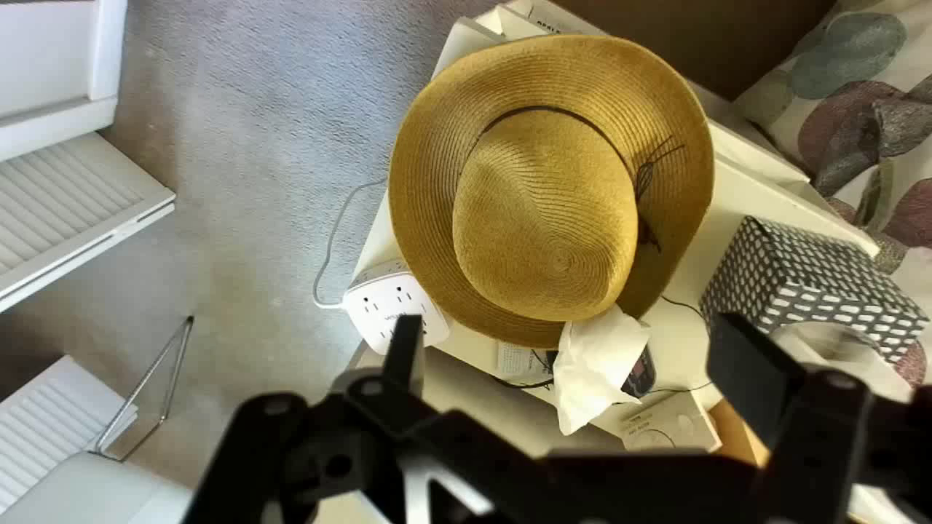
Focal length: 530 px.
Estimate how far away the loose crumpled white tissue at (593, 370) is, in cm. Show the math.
Physical size ≈ 7.4 cm
Edges: (553, 362), (626, 378)
Size in pixels = sqrt((626 - 553)^2 + (378 - 362)^2) = 75 px
Distance from the camera = focal length * physical size / size in pixels = 530 * 7.4 / 75 = 52.3 cm
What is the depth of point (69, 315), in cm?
175.5
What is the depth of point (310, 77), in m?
1.201
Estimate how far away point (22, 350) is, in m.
1.902
